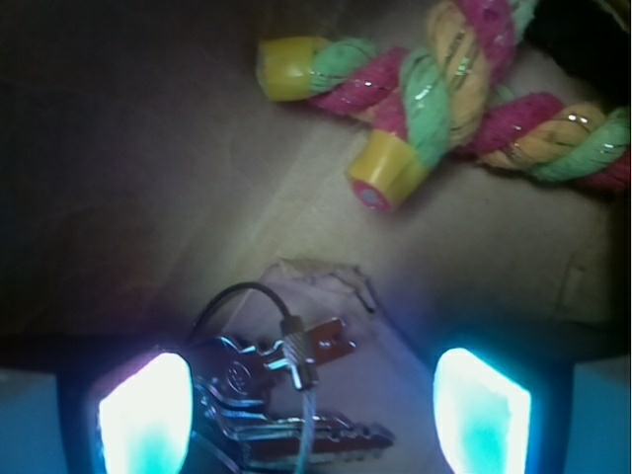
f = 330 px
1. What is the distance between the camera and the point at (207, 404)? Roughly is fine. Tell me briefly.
It's about 3 inches away.
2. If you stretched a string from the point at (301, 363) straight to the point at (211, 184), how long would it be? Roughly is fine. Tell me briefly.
2 inches or so.
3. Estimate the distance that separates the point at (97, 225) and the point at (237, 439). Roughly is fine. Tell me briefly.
About 2 inches apart.
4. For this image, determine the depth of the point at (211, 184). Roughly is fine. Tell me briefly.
Roughly 3 inches from the viewpoint.
